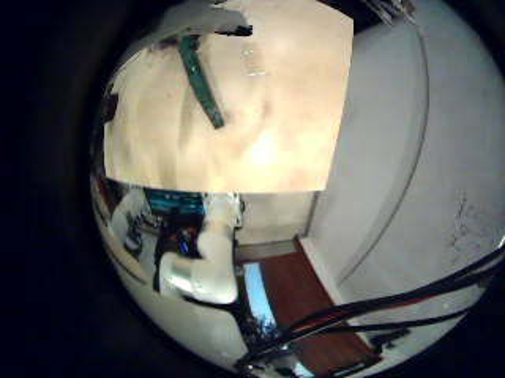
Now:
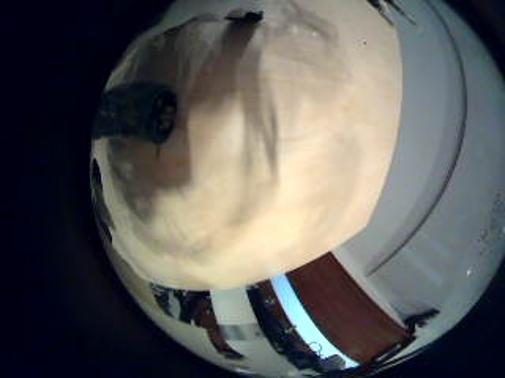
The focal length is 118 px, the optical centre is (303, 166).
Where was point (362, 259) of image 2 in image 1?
[332, 267]
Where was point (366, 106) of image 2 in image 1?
[315, 116]
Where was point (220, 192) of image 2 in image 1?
[267, 125]
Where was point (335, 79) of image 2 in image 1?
[303, 107]
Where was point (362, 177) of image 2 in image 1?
[313, 144]
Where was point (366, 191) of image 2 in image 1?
[318, 155]
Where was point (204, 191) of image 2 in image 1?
[264, 123]
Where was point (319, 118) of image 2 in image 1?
[297, 116]
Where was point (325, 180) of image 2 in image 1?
[296, 136]
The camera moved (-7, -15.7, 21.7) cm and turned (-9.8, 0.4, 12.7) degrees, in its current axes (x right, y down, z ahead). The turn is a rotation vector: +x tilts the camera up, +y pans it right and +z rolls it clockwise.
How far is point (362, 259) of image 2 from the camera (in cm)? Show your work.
Match in image 1: (332, 267)
Lens distortion: too large to triangulate
Estimated depth ≈ 92.4 cm
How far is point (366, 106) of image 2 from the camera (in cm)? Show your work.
Match in image 1: (315, 116)
Lens distortion: too large to triangulate
Estimated depth ≈ 10.1 cm
